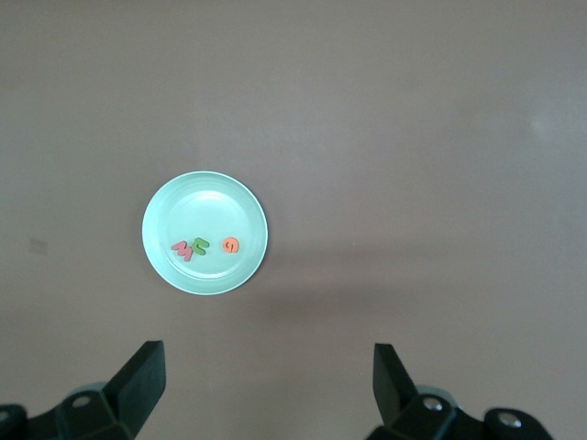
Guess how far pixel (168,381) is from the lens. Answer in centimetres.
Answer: Its depth is about 61.0 cm.
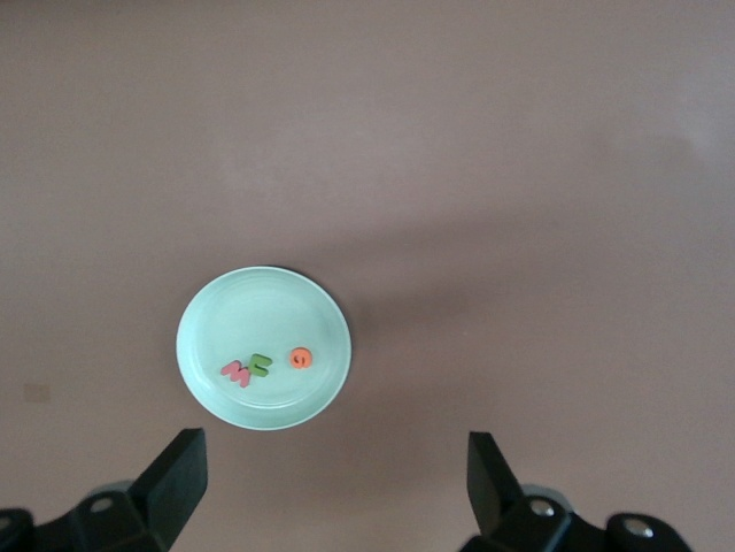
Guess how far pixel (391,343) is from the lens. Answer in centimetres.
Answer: Its depth is about 54.5 cm.
